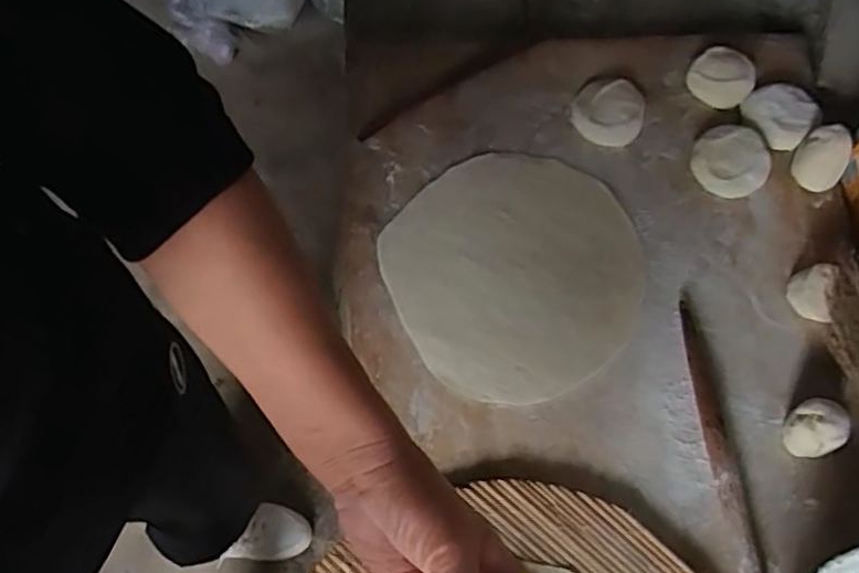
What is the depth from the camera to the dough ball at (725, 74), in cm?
70.6
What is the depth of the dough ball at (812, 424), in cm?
59.8
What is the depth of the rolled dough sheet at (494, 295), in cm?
65.2
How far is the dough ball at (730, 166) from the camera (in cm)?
67.5
